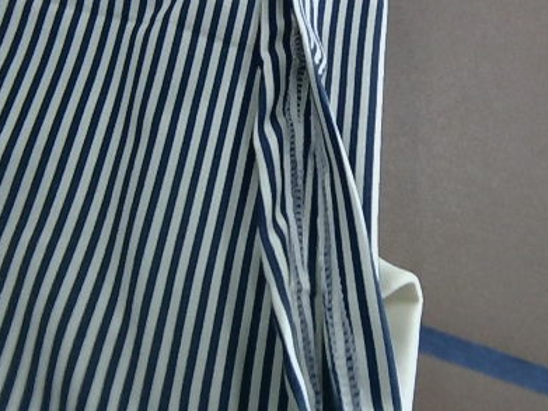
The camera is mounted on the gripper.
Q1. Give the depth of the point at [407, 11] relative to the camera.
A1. Approx. 29.4 centimetres.

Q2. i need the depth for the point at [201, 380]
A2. Approx. 20.7 centimetres.

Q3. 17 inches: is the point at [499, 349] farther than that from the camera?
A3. No.

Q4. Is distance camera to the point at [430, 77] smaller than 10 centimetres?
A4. No.

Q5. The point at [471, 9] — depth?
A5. Approx. 30.1 centimetres.

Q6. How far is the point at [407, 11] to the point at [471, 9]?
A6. Approx. 3.4 centimetres.

